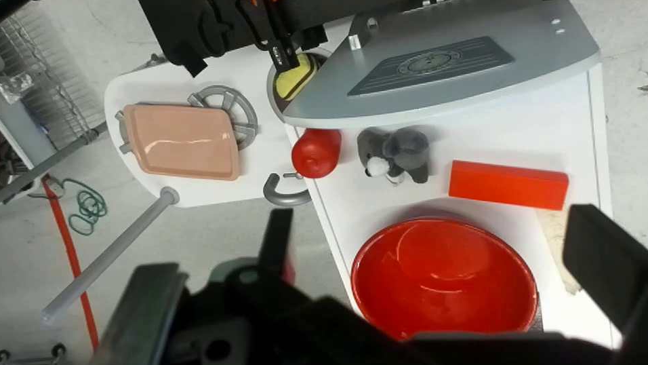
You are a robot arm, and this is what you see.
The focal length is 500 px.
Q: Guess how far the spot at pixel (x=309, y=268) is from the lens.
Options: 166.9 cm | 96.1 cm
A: 166.9 cm
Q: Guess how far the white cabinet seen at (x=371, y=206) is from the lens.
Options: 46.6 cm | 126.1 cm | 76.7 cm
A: 46.6 cm
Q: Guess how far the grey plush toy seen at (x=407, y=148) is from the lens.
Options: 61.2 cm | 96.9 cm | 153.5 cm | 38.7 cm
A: 38.7 cm
